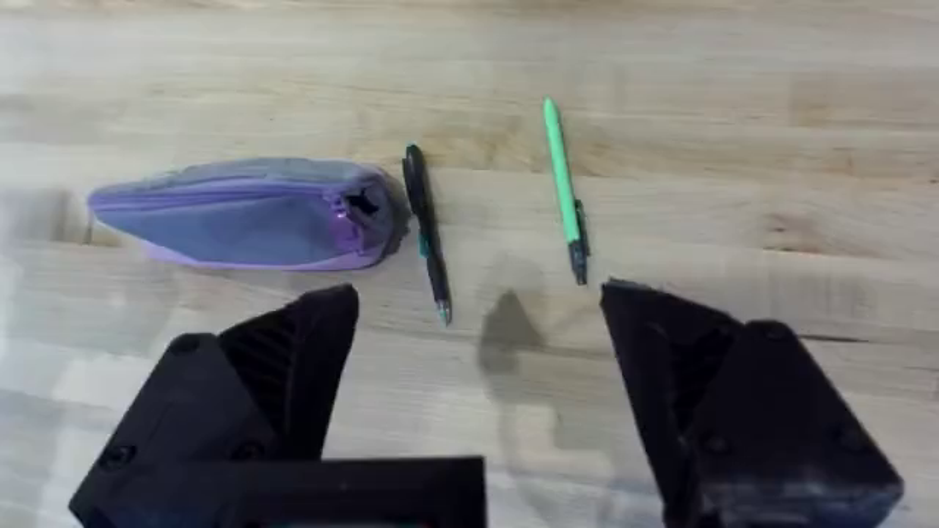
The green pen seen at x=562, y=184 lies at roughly 40 cm from the camera.
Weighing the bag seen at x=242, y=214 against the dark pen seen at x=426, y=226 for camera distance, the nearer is the bag.
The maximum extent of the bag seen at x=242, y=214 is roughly 22 cm.
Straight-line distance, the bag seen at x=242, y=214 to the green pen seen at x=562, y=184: 23 cm.
